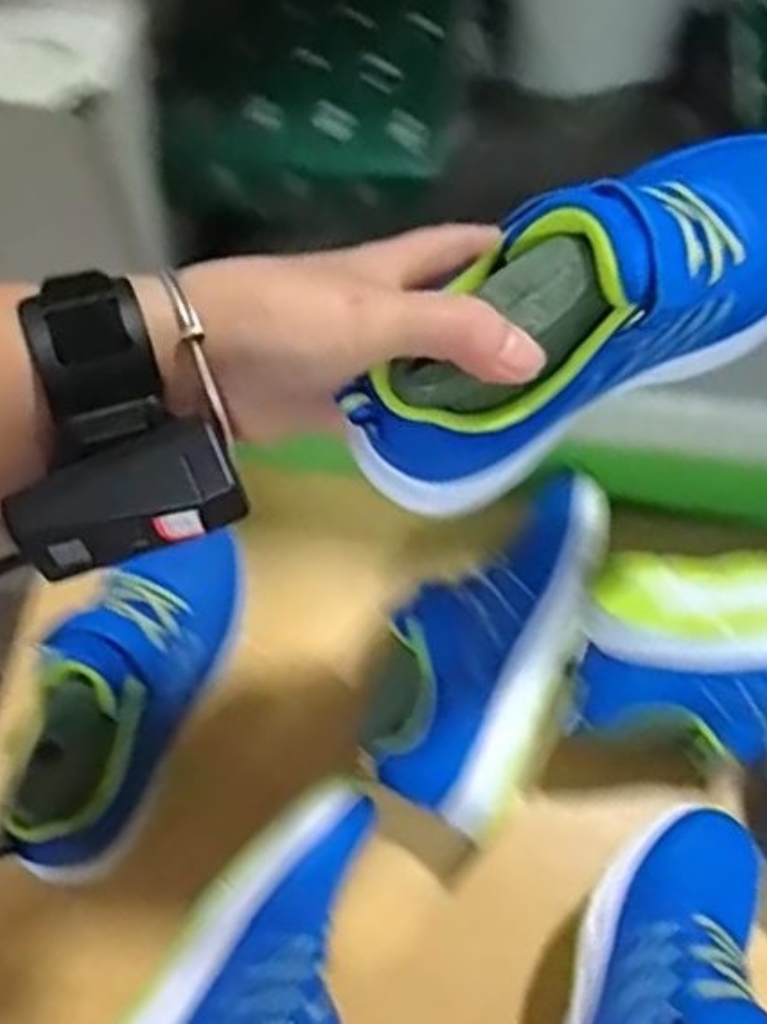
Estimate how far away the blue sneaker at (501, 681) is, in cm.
58.7
